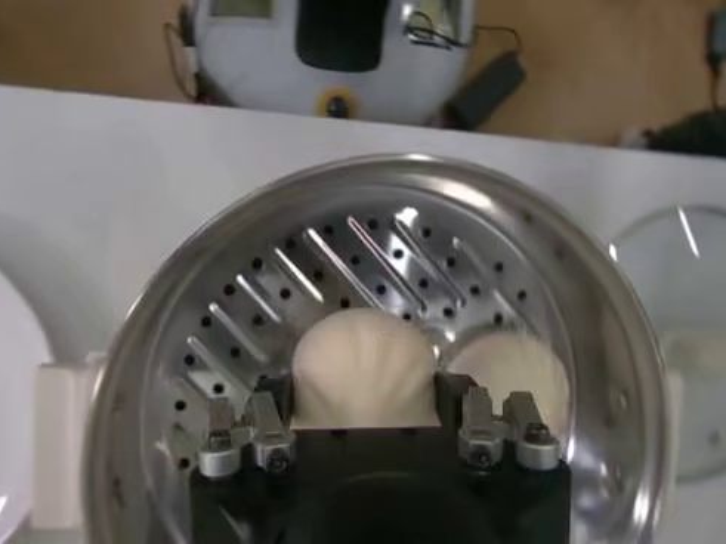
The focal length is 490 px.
Out of the perforated tray near (320, 274) and the baozi near (364, 370), which is closer in? Tell me briefly.
The baozi, I think.

camera to the point at (722, 442) distance pls
Tell me briefly.
Somewhere near 530 millimeters.

Could you check which is nearer to the camera, the point at (250, 284) or the point at (562, 95)? Tell me briefly.
Looks like the point at (250, 284).

Need to know if the point at (80, 101) is further from the camera than the point at (206, 291). Write 1 for yes and 0 for no.
1

Guess how far the point at (296, 287) is from the lens. Tell me briefly.
I'd estimate 300 millimeters.

